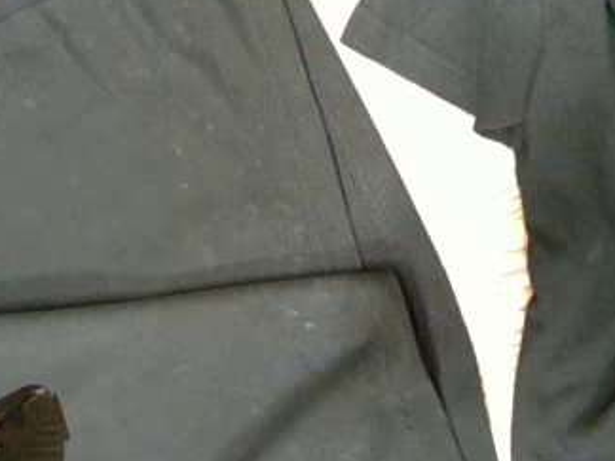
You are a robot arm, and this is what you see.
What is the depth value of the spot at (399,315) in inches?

Around 11.0 inches

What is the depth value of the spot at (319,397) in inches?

Around 11.7 inches

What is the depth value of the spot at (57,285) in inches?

Around 13.0 inches

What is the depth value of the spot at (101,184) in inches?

Around 12.2 inches

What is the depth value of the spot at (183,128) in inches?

Around 11.4 inches

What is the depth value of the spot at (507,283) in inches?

Around 10.3 inches

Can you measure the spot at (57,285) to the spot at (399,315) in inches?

Around 7.0 inches

